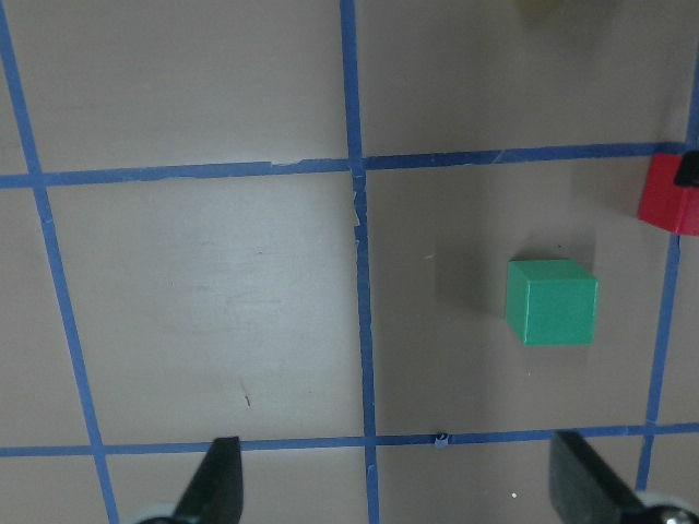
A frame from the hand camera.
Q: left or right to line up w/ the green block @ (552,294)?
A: I'd say right.
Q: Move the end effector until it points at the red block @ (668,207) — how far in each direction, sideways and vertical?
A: Translate 7.9 inches to the right and 2.9 inches up.
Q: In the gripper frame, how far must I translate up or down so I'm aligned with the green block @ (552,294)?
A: The green block @ (552,294) is 0.6 inches up.
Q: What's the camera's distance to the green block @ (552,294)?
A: It's roughly 13.7 inches from the lens.
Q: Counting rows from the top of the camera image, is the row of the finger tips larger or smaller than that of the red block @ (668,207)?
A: The row number is larger for the finger tips.
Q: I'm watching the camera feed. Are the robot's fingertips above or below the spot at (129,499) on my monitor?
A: The robot's fingertips appear above the spot at (129,499) in the photo.
